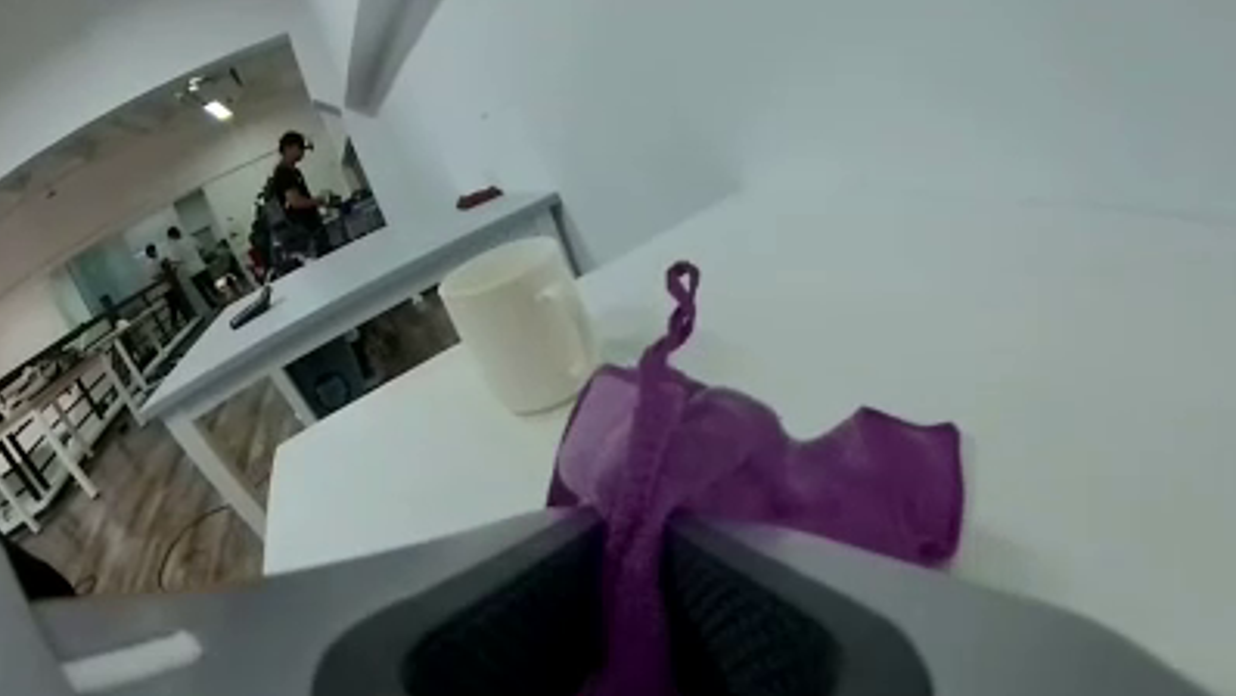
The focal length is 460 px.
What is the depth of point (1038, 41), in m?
0.252
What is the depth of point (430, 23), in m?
1.180
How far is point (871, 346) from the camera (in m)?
0.255
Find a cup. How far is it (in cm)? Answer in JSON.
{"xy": [513, 302], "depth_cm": 25.5}
